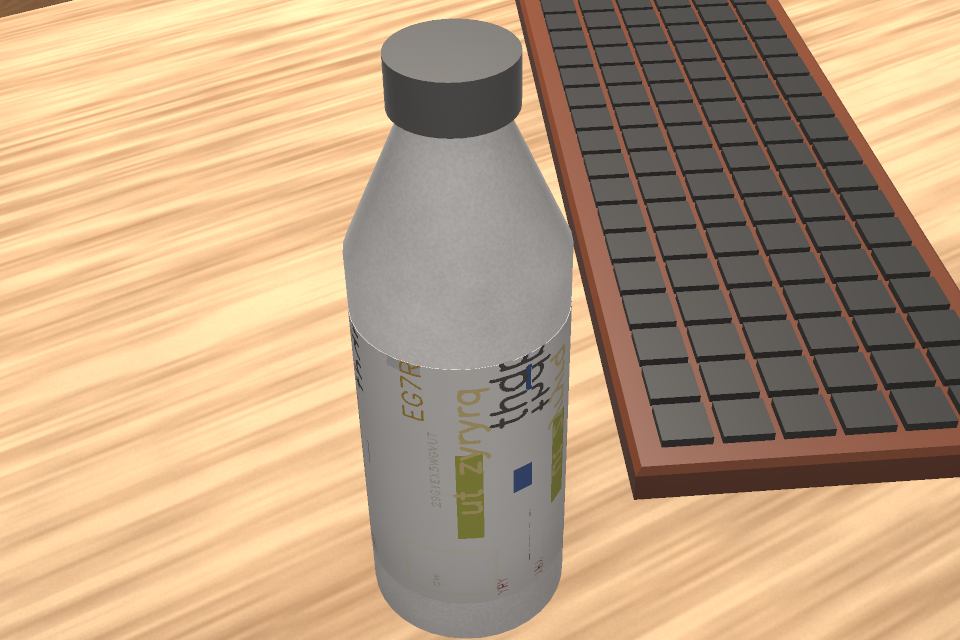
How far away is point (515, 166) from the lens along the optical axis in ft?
0.90

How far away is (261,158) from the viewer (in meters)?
0.55

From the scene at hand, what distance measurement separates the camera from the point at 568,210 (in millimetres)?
499

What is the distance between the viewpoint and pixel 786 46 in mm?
588

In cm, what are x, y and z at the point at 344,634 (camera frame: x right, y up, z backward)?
(-3.7, -8.7, -35.0)

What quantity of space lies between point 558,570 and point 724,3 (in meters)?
0.36

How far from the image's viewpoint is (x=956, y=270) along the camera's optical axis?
0.48 metres

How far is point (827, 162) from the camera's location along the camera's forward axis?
1.664ft

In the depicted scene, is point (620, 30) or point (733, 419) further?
point (620, 30)

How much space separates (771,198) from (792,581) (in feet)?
0.58

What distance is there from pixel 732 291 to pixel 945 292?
2.96 inches

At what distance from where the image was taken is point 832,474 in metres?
0.39

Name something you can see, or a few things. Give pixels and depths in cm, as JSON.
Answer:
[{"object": "keyboard", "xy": [742, 254], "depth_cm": 46.1}]

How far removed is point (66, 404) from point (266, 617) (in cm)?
12.0

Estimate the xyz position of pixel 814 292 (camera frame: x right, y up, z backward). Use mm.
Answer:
(116, 10, -440)

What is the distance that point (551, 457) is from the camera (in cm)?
32.1

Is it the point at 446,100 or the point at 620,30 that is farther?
the point at 620,30

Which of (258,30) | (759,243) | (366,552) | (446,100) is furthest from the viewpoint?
(258,30)
